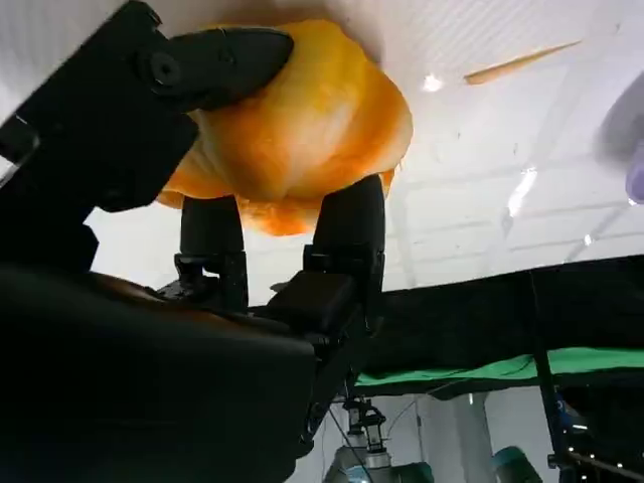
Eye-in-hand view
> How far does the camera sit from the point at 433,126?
The depth is 7.6 in.
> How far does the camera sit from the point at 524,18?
The depth is 5.4 in.
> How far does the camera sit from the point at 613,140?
The depth is 8.5 in.
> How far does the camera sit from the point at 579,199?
The depth is 11.4 in.
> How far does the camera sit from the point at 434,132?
The depth is 7.8 in.
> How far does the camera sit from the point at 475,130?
The depth is 7.9 in.
